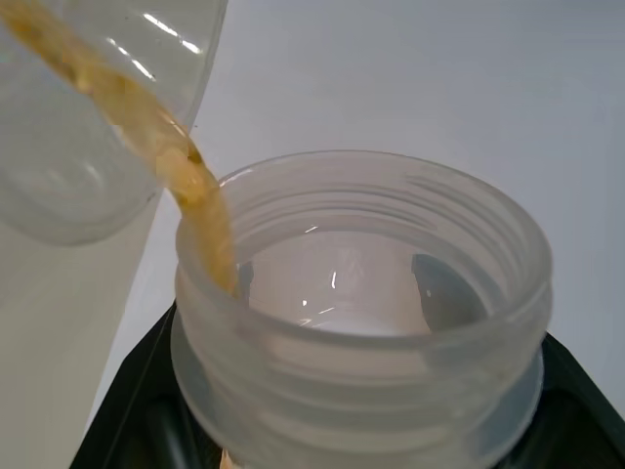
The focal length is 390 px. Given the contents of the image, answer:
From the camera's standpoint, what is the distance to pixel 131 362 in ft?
0.22

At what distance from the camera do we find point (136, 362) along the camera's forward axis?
6.7 cm

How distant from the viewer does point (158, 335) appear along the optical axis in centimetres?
7.1

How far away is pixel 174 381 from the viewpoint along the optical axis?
65mm
